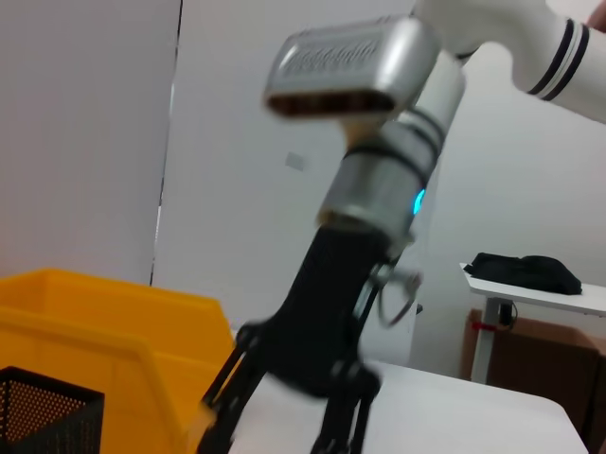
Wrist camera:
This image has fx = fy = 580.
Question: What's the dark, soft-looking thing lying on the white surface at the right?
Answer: Some folded black fabric, maybe clothing or a bag

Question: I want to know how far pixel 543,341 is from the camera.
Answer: About 2.30 m.

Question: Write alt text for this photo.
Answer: A robot arm with a black gripper reaches over a white table in a white-walled room.

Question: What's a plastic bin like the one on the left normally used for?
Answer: It's used for storing or carrying items.

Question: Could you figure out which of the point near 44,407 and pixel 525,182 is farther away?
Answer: Pixel 525,182.

